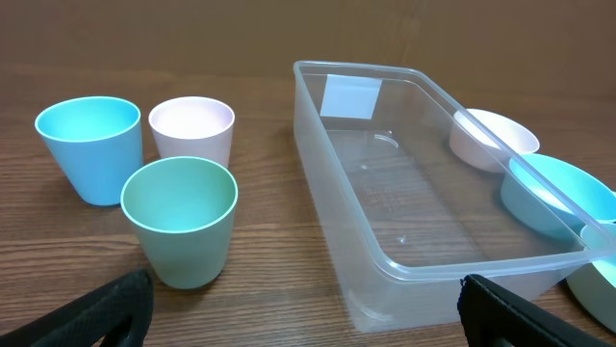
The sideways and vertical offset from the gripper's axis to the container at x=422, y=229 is 4.8 inches right and 5.2 inches down.
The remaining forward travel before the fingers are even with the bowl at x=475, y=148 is 9.6 inches.
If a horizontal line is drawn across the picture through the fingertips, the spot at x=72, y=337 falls below it.
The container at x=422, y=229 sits 10.8 inches from the gripper's fingertips.
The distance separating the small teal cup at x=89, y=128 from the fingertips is 11.9 inches.
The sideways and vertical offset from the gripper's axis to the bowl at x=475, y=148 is 7.1 inches right and 2.0 inches down.
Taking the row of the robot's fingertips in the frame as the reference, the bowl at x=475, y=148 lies above it.
